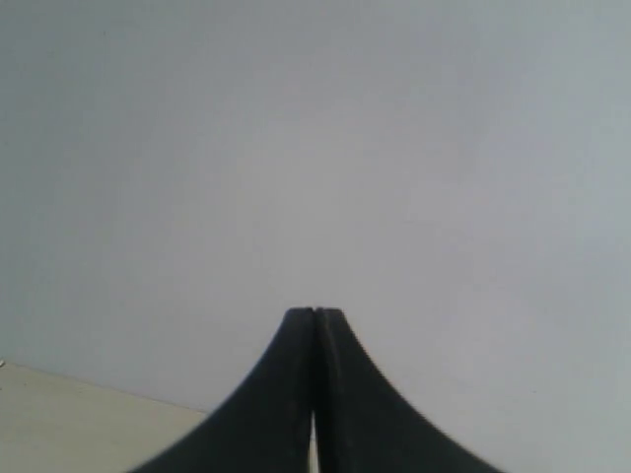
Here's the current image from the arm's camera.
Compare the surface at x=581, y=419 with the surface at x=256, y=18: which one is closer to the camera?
surface at x=256, y=18

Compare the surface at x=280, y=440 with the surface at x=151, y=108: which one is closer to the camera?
surface at x=280, y=440

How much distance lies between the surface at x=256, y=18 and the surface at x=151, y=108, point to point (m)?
0.181

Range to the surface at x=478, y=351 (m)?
0.705

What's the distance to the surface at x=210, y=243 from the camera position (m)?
0.678

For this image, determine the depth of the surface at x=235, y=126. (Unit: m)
0.645

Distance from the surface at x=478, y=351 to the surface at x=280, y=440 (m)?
0.705

